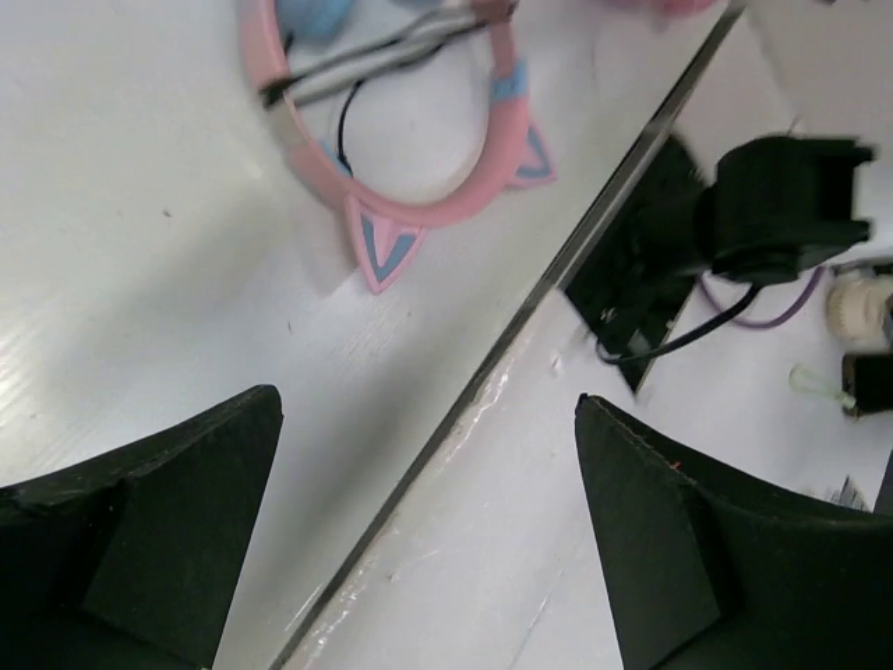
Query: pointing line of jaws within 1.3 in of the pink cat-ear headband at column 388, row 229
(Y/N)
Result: N
